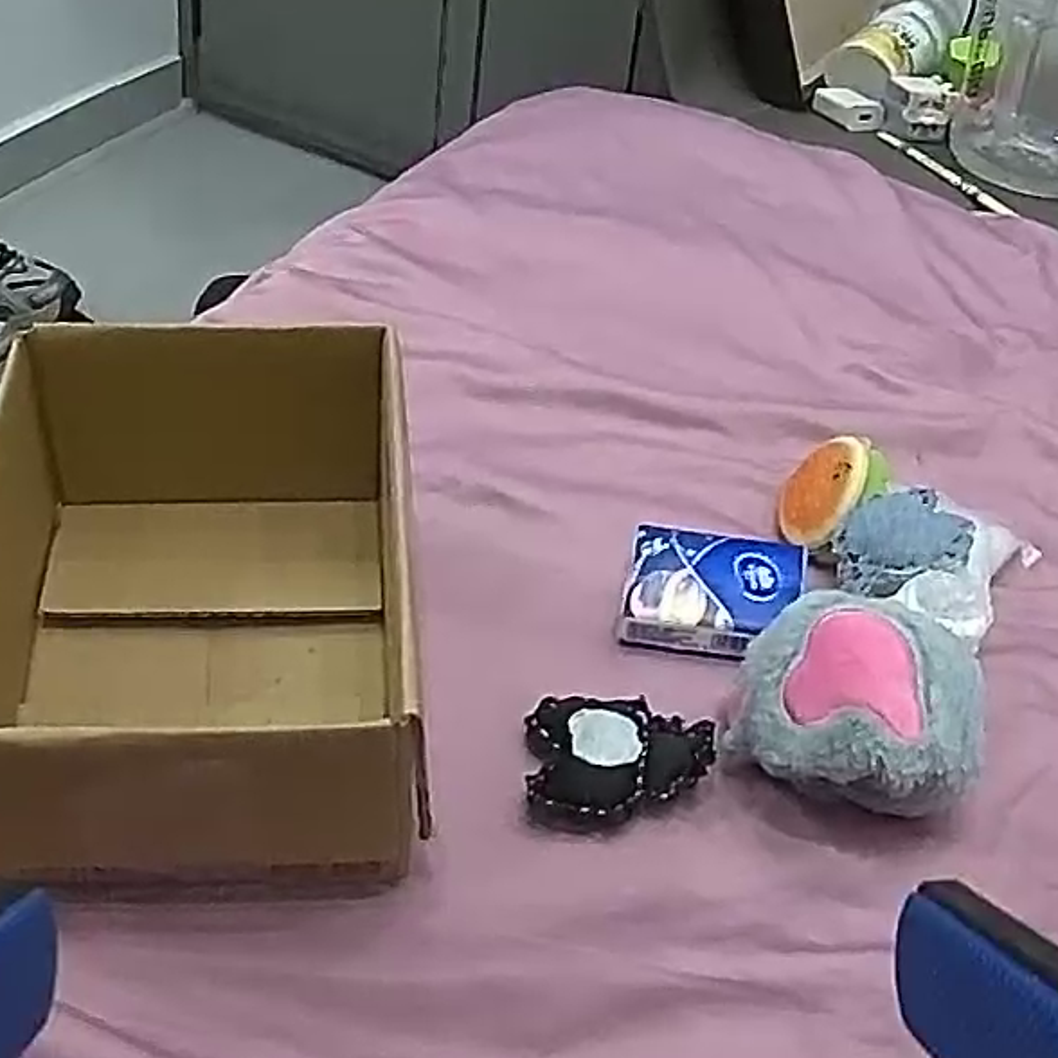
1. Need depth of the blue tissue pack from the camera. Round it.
0.51 m
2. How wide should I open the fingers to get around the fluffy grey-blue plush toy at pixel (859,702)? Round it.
0.08 m
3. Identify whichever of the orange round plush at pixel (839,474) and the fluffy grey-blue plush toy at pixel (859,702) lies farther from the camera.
the orange round plush
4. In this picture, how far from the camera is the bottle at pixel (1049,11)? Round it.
0.81 m
